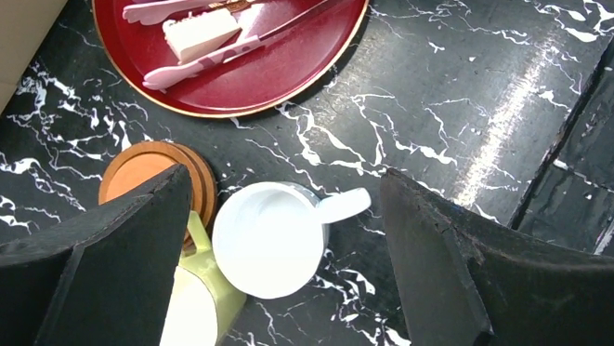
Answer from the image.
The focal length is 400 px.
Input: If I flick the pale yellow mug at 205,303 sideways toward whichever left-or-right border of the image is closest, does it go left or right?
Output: Left
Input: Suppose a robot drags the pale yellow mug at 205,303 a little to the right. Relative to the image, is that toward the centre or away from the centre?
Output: Toward the centre
